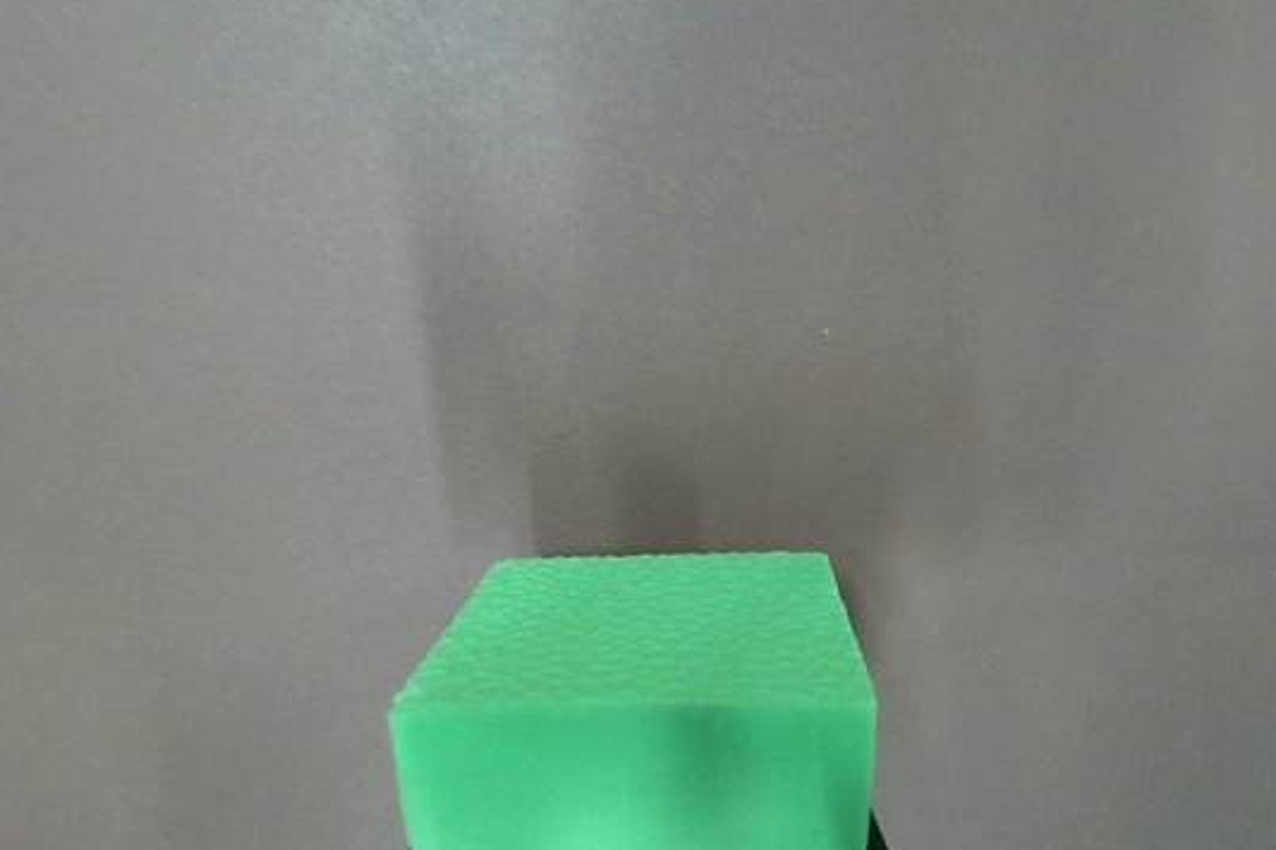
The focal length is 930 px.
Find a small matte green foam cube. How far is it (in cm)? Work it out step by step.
Pixel: (635, 733)
Edge pixels: (403, 804), (867, 804)
Size in the image = 867 - 403 = 464 px
Real size ≈ 5.5 cm
Depth = focal length × real size / size in the image = 930 × 5.5 / 464 = 11.0 cm
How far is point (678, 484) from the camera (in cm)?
18.5
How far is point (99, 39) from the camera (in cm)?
16.7
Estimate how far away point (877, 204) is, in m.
0.172
